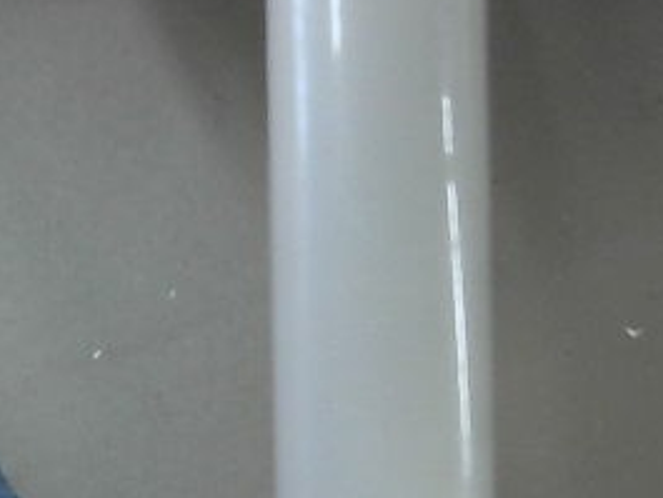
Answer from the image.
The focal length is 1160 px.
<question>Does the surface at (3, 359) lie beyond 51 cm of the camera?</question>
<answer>Nope</answer>
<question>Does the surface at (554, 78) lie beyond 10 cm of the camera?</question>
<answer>Yep</answer>
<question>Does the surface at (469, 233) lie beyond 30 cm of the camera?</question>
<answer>Nope</answer>
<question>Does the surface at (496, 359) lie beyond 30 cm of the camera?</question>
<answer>Nope</answer>
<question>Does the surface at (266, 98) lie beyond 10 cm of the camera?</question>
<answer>Yep</answer>
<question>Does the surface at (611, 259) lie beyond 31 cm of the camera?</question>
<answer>Nope</answer>
